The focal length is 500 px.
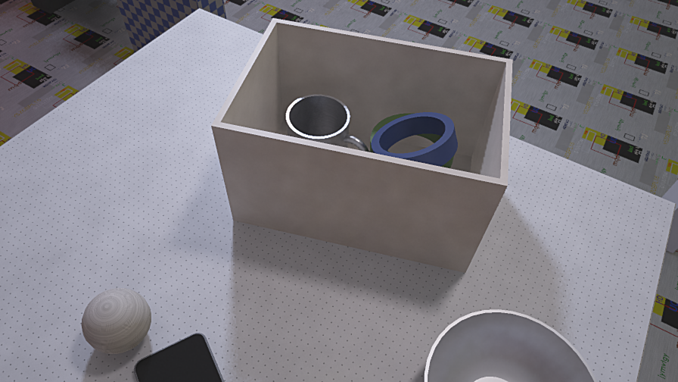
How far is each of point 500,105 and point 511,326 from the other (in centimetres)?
24.3

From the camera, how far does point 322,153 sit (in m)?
0.500

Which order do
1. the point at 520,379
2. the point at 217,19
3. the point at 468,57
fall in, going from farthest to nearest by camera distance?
the point at 217,19 > the point at 468,57 > the point at 520,379

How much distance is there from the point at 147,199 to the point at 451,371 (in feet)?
1.422

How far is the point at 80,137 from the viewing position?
28.40 inches

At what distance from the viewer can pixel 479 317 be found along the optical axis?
1.682 ft

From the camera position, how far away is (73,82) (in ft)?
6.516

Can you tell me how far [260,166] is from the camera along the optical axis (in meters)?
0.540

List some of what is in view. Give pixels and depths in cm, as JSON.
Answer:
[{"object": "ball", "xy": [116, 320], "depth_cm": 48.8}]

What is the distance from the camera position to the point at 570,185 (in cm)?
69.8

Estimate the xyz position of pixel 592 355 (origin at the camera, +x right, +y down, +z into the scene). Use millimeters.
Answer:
(280, 181, 548)

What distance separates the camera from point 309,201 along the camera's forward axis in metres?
0.569

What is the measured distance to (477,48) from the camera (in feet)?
7.282

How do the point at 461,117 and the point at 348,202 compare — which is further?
the point at 461,117

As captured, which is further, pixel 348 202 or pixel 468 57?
pixel 468 57

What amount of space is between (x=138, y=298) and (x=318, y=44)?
0.369m

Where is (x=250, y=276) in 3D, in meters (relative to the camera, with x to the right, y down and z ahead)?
(-0.106, 0.102, 0.593)

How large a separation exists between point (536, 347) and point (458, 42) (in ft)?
6.373
